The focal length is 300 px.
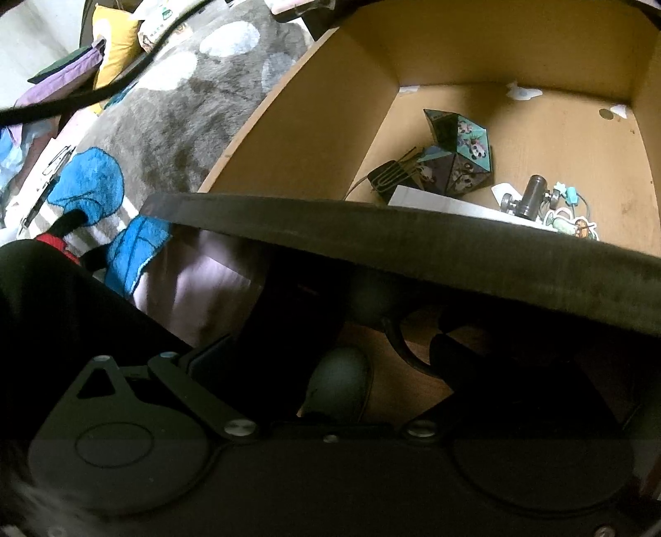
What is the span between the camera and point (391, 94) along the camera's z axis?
375 millimetres

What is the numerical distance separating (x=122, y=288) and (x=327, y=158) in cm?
25.7

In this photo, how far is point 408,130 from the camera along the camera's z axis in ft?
1.123

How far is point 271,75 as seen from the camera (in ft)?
1.120

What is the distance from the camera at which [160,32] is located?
0.993 feet

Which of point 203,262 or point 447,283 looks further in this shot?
point 203,262

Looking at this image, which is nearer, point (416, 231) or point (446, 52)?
point (416, 231)

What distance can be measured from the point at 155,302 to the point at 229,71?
0.282 meters

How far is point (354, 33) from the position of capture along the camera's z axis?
0.286 metres

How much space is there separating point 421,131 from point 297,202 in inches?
11.44

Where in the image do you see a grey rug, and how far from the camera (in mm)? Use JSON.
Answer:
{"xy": [186, 83], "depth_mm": 277}

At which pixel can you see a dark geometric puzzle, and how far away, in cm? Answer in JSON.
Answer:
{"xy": [459, 153], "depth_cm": 23.0}

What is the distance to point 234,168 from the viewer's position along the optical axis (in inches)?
8.90

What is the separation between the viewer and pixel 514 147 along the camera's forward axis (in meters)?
0.262

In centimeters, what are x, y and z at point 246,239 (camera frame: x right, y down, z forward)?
(-3.3, -1.1, 11.7)

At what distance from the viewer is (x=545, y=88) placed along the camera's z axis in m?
0.268

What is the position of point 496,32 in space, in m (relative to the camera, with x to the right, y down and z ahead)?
(0.185, -0.263, 0.232)

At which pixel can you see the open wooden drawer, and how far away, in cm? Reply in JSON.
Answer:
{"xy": [331, 112], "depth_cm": 29.4}

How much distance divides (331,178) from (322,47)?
14.5 cm

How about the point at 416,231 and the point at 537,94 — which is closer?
the point at 416,231
